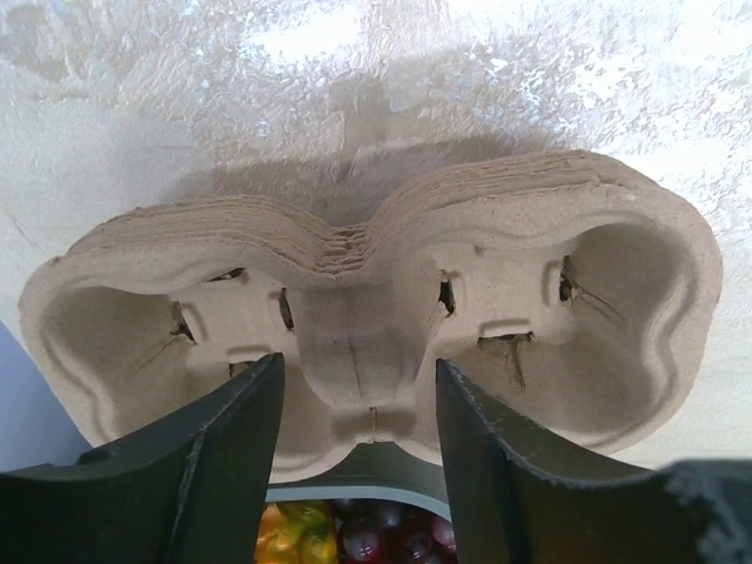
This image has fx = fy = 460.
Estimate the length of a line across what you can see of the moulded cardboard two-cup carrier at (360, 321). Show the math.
Physical span ~ 20.7 cm
Endpoints: (32, 352), (719, 289)
Apparent span = sqrt((719 - 32)**2 + (352 - 289)**2) = 690 px
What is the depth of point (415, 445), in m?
0.163
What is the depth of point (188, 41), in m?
0.171
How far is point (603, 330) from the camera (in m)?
0.162
